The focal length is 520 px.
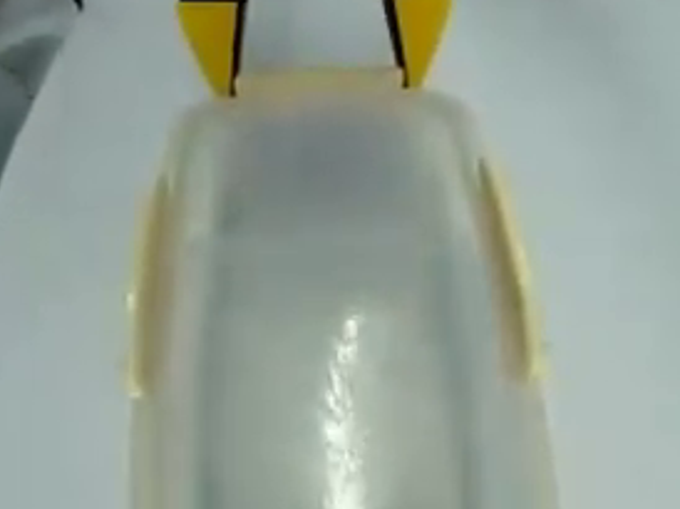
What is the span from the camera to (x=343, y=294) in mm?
197

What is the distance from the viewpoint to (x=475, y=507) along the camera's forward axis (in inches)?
6.41

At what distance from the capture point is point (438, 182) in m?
0.228

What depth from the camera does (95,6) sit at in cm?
40.5

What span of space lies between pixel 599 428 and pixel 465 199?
11.6cm

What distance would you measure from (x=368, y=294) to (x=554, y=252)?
11.0cm

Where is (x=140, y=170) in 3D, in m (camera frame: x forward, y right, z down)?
(0.287, -0.113, -0.053)

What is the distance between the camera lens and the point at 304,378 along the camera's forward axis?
7.09 inches

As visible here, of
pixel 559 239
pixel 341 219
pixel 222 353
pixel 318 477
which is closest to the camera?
pixel 318 477

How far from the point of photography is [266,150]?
0.773ft

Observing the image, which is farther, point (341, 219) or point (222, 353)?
point (341, 219)

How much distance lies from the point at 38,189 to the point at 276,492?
0.243 meters

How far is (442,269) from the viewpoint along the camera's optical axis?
0.205 meters

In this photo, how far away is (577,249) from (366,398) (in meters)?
0.143

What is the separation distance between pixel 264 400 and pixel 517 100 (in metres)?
0.240

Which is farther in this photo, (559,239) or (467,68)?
(467,68)

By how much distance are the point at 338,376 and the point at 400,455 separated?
3.5cm

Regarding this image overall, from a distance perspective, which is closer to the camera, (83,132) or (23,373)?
(23,373)

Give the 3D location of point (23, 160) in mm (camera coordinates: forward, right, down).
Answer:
(305, -208, -74)

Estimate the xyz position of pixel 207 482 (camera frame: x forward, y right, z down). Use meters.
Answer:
(0.163, -0.046, 0.076)

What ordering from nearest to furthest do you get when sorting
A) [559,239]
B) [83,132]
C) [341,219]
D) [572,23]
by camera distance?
[341,219], [559,239], [83,132], [572,23]

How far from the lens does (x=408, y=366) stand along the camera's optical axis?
0.183 m

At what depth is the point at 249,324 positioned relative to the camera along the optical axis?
0.192 metres
